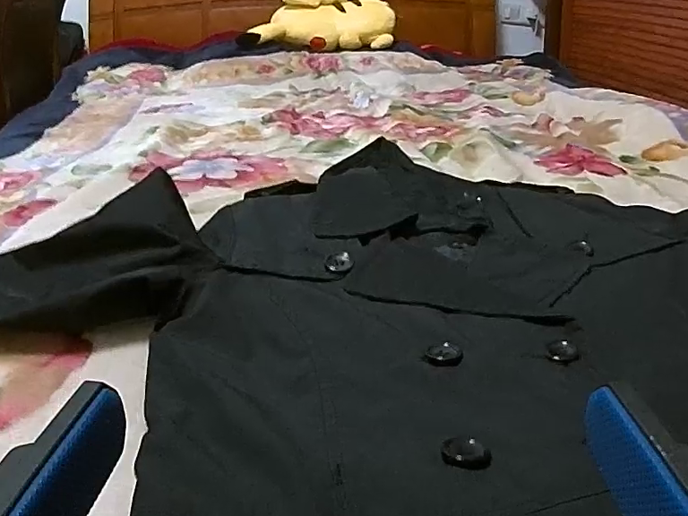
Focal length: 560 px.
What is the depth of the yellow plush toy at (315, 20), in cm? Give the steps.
Real size: about 37.1 cm
Endpoints: (271, 18), (394, 24)
Size in pixels = sqrt((394 - 271)^2 + (24 - 18)^2) = 123 px
Depth = focal length * real size / size in pixels = 560 * 37.1 / 123 = 168.9 cm
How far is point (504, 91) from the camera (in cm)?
122.5
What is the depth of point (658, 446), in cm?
8.1
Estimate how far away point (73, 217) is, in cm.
54.6
